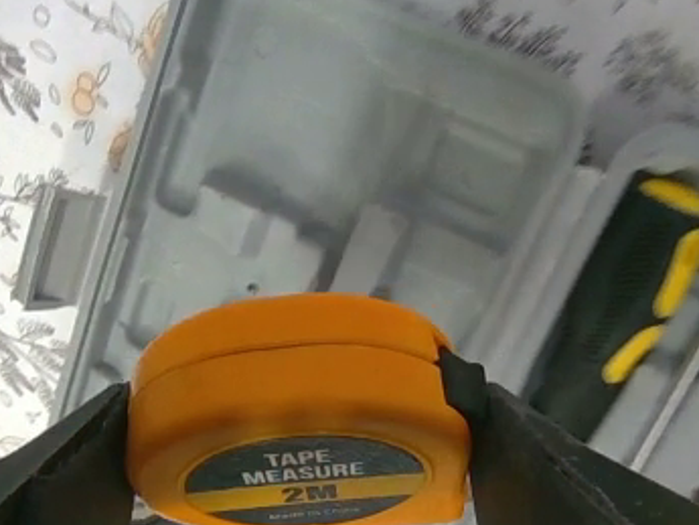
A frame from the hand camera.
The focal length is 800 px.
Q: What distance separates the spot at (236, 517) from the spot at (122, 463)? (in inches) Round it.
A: Around 1 in
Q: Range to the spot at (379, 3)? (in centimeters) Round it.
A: Around 21 cm
